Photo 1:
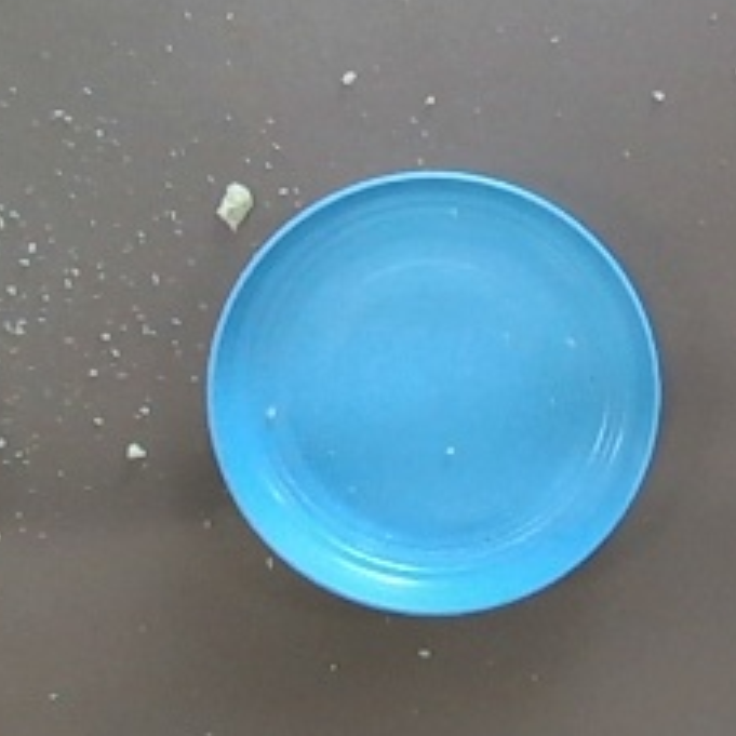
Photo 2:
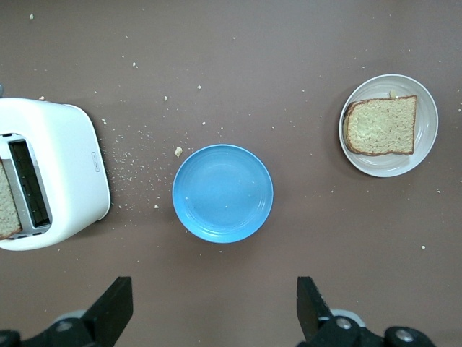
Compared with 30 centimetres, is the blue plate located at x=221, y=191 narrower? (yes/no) yes
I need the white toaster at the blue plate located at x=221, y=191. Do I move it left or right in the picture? right
